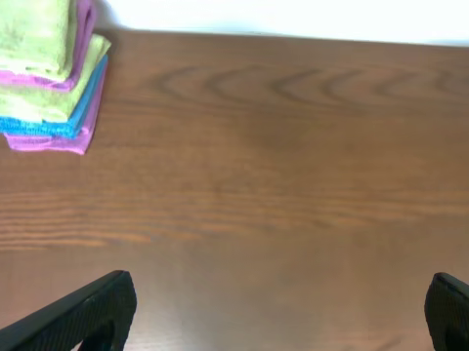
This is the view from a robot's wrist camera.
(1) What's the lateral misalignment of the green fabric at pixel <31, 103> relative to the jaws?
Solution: Left: 304mm.
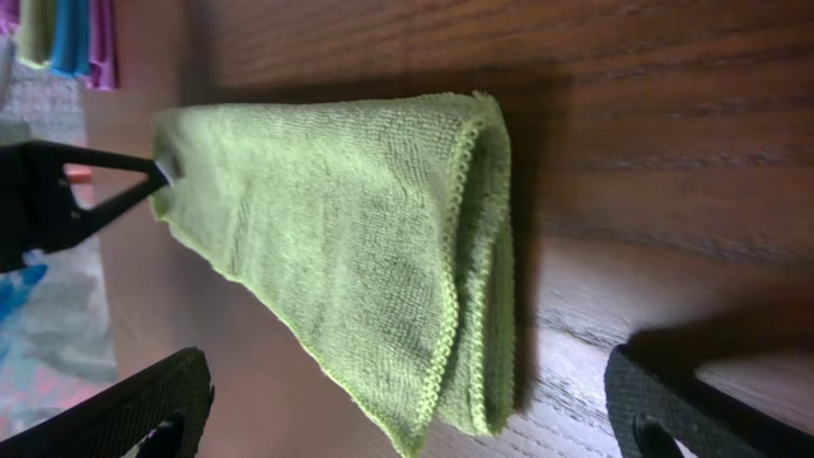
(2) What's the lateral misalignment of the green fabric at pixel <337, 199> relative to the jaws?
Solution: Left: 24mm.
